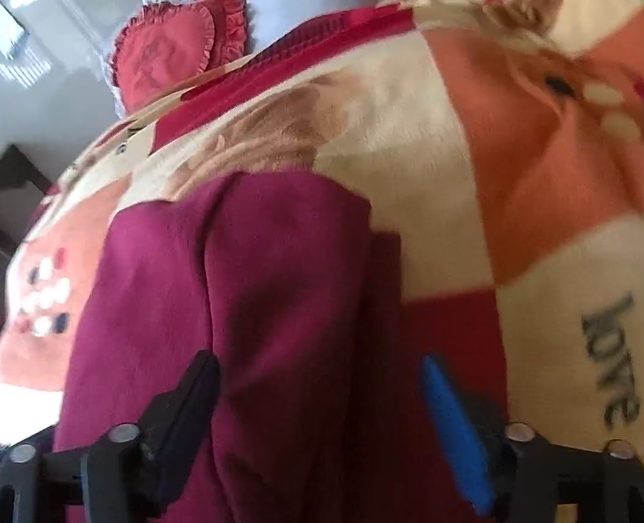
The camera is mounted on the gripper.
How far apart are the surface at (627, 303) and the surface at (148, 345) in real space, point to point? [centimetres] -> About 21.3 cm.
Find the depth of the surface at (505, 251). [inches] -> Around 6.6 in.
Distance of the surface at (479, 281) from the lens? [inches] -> Maybe 6.6 in.
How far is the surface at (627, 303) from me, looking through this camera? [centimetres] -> 12.0 cm, roughly.
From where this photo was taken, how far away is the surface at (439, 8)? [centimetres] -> It's 30.5 cm away.
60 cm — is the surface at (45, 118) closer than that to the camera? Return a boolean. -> false
